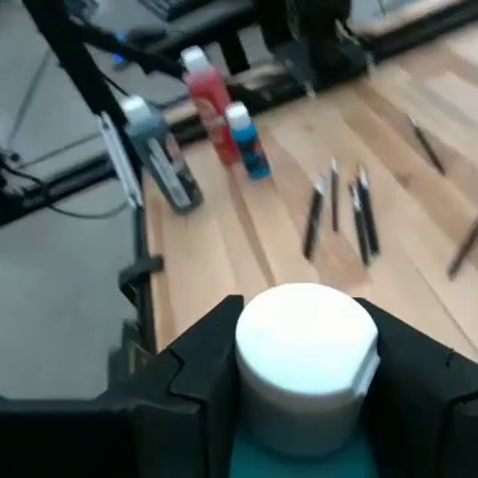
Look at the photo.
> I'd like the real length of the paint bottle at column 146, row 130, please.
Estimated 16.2 centimetres.
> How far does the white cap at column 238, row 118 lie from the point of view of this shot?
The white cap at column 238, row 118 sits about 54.5 centimetres away.
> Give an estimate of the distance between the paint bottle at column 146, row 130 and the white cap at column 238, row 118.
~11.5 centimetres
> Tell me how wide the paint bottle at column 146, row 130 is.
It's about 4.8 centimetres across.
